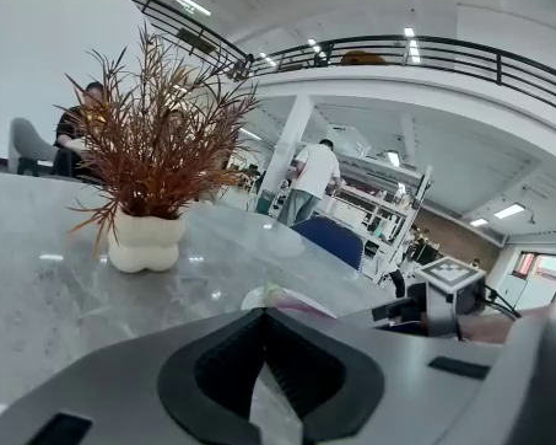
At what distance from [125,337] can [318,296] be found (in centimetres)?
32.2

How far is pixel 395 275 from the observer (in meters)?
3.254

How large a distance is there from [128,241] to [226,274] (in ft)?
0.543

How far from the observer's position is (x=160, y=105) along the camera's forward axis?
145 mm

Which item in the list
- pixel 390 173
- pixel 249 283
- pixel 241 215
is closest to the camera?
pixel 249 283

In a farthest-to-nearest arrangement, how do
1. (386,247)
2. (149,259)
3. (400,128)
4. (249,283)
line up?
(400,128) > (386,247) > (249,283) > (149,259)

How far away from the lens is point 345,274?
54.2 centimetres

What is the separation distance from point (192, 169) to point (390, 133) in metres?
4.314

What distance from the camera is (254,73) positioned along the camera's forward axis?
4.397m

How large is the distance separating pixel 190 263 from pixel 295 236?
0.480m

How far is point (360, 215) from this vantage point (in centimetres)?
219.0

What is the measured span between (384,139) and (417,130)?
1.041 metres

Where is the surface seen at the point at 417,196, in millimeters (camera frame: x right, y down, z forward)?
(1495, -271, 1749)

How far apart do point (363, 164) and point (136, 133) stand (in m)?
2.711

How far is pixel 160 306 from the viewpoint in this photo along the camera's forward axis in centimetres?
17.9

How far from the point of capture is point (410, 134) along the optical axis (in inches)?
103.34

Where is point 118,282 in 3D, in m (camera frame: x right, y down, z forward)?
(-0.191, 0.074, 0.174)

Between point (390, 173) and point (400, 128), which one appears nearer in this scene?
point (390, 173)

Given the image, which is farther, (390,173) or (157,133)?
(390,173)

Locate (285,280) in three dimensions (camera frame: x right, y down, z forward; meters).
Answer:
(0.016, 0.118, 0.367)

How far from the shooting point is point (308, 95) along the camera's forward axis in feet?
8.748

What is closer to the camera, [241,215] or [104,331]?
[104,331]

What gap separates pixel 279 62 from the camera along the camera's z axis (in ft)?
11.786
